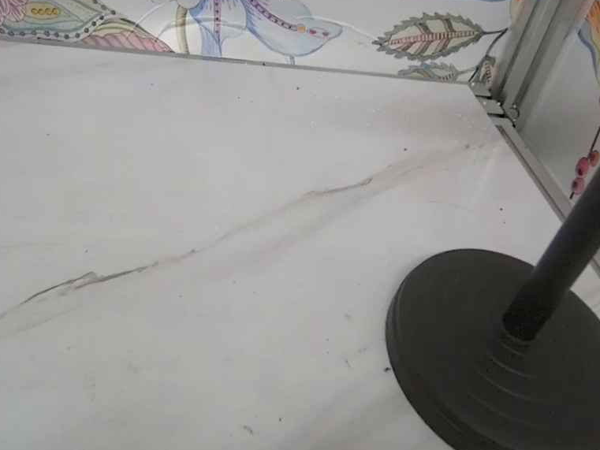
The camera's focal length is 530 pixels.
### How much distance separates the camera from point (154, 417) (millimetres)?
210 millimetres

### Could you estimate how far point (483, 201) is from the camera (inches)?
13.8 inches

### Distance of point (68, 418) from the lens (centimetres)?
20.5 centimetres

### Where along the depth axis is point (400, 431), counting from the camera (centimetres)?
22.2 centimetres

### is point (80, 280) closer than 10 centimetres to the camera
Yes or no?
No

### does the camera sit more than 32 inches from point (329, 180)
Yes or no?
No

